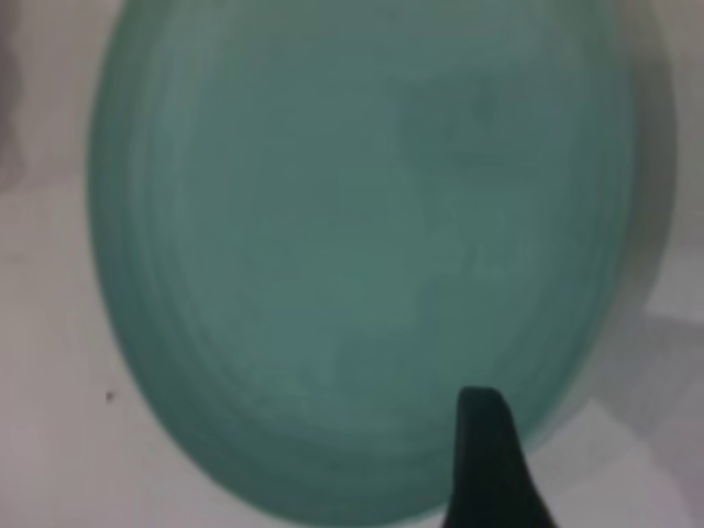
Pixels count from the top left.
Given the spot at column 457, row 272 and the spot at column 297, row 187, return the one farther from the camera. The spot at column 297, row 187, it's more distant.
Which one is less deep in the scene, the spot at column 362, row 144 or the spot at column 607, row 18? I'd say the spot at column 607, row 18.
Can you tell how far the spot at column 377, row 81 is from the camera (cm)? Somewhere near 20.0 cm.
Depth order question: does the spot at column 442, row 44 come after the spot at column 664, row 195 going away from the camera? Yes
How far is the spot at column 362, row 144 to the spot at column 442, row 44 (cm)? Around 3.8 cm, point to point.
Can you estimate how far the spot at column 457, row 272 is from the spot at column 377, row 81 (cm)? It's about 6.2 cm.
